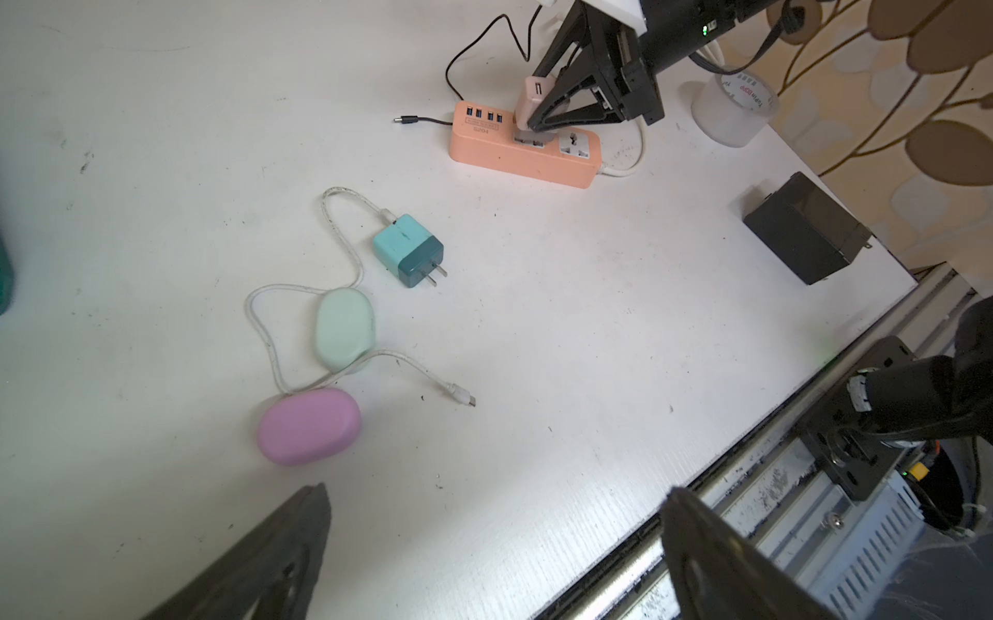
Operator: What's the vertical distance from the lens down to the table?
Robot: The camera is at 267mm.
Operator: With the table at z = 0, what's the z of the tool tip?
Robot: The drop is 162mm.
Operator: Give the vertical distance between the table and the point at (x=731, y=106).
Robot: It's 40mm up.
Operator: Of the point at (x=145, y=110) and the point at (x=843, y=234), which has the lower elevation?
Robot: It's the point at (x=145, y=110).
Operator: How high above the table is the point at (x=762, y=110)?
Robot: Its height is 45mm.
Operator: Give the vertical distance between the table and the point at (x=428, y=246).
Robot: Its height is 26mm.
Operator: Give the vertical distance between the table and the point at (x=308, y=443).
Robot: Its height is 23mm.
